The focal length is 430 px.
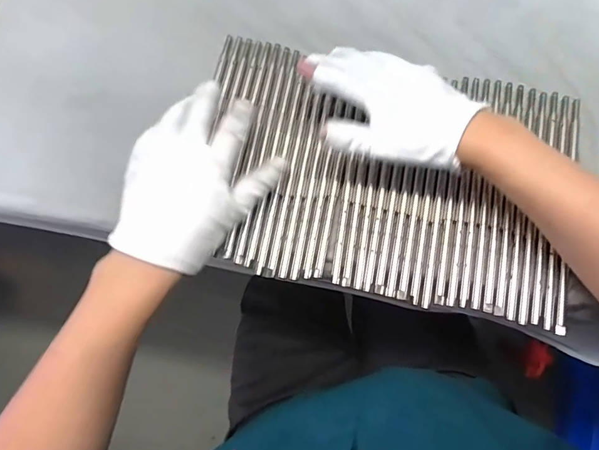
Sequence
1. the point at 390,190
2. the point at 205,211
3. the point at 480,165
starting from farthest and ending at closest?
the point at 390,190, the point at 205,211, the point at 480,165

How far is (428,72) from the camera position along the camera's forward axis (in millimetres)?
343

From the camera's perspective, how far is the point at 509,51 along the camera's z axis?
1.286 feet

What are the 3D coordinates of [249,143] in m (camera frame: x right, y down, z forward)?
(-0.043, -0.074, 0.410)

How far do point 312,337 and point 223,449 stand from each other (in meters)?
0.265

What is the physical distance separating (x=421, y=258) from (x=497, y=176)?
95 millimetres

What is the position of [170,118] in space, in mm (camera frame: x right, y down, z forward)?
(-99, -84, 371)

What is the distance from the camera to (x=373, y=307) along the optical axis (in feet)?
1.778

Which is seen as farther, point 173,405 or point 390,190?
point 173,405

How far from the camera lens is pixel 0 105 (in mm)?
482

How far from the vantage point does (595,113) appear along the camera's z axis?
0.354 m

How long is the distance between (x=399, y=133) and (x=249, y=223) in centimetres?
15.3

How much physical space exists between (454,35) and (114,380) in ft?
1.363

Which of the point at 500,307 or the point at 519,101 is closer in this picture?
the point at 500,307

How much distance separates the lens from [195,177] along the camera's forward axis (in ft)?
1.132

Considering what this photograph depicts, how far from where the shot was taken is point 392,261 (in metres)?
0.356

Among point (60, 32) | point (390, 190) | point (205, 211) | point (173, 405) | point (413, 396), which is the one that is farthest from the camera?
point (173, 405)

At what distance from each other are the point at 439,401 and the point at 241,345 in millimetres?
359

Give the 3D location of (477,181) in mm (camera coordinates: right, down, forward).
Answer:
(157, -38, 359)

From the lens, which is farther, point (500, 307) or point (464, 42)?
point (464, 42)

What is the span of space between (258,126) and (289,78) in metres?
0.058

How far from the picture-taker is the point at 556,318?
0.318 m

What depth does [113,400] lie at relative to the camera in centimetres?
34.5
